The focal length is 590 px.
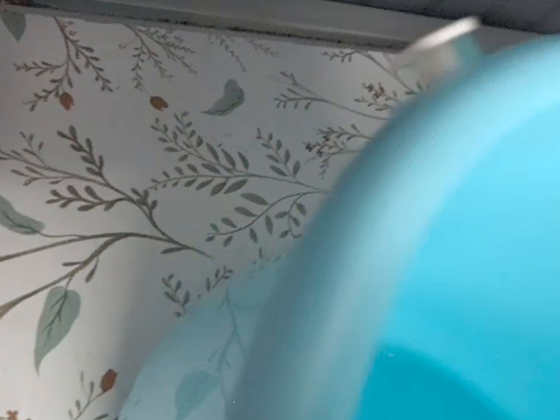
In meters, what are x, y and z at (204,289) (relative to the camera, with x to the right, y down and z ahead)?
(-0.035, 0.034, 0.275)

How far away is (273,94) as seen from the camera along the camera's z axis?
0.324 m

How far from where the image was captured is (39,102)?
10.29 inches

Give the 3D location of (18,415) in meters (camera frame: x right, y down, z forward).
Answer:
(-0.100, 0.073, 0.226)

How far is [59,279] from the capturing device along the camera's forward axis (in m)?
0.246

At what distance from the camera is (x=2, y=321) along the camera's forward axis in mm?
232

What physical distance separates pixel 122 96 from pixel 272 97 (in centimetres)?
8.3

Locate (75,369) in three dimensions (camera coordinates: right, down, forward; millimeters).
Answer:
(-83, 60, 240)

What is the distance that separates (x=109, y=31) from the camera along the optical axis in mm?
287

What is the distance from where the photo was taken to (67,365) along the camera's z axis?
23.9 centimetres

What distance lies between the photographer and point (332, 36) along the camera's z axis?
0.371 meters

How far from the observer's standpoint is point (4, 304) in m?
0.234

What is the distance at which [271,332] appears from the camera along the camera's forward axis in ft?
0.251
